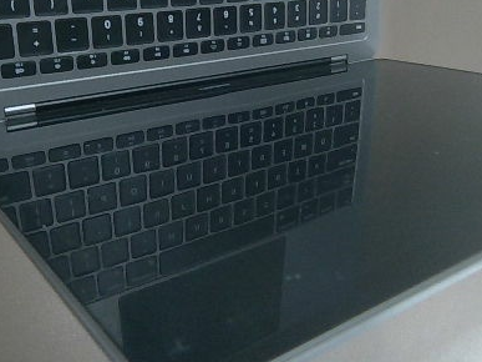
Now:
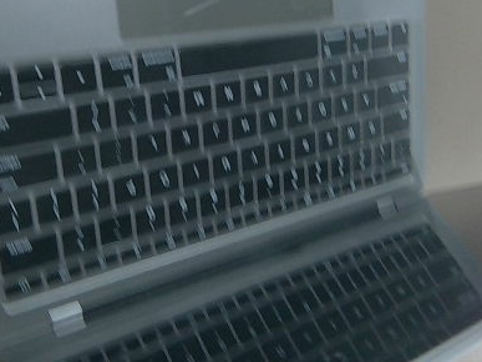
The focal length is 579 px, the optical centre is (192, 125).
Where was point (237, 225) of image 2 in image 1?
[192, 50]
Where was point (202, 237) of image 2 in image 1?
[157, 56]
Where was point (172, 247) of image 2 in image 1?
[127, 60]
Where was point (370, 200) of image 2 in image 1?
[324, 50]
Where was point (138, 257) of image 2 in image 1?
[93, 64]
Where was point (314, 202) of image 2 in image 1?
[269, 42]
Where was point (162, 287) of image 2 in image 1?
[116, 99]
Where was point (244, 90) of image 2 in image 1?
out of view
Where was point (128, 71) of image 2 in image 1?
out of view
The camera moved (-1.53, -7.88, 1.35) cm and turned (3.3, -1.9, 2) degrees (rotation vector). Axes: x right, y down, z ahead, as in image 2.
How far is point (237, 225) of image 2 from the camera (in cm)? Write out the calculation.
In image 1: (192, 50)
Lens distortion: small
Without the rotation = (192, 50) rotated by (-3.3, 1.9, -2) degrees = (209, 83)
Disparity in y = 83 - 225 = -142 px
Pixels from centre = 83 - 125 = -42 px
Depth = (focal length * move down - pixels from centre * move ahead) / disparity = (579 * (-7.88) - (-42) * 1.35) / (-142) = (-4562.52 - (-56.7)) / (-142) = -4505.82 / (-142) = 31.7 cm
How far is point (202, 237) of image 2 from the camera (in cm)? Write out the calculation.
In image 1: (157, 56)
Lens distortion: small
Without the rotation = (157, 56) rotated by (-3.3, 1.9, -2) degrees = (175, 91)
Disparity in y = 91 - 237 = -146 px
Pixels from centre = 91 - 125 = -34 px
Depth = (focal length * move down - pixels from centre * move ahead) / disparity = (579 * (-7.88) - (-34) * 1.35) / (-146) = (-4562.52 - (-45.9)) / (-146) = -4516.62 / (-146) = 30.9 cm
